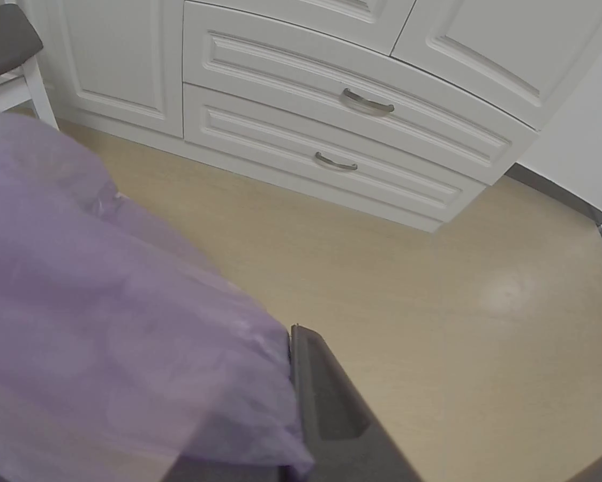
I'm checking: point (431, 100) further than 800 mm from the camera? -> no
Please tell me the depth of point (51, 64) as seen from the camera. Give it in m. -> About 0.479 m.
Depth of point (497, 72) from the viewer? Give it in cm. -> That's 40.4 cm.
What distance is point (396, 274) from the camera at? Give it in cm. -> Depth: 75.0 cm.
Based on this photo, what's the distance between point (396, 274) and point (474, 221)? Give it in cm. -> The distance is about 47.6 cm.
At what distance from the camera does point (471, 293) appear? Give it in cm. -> Estimated at 79.1 cm.
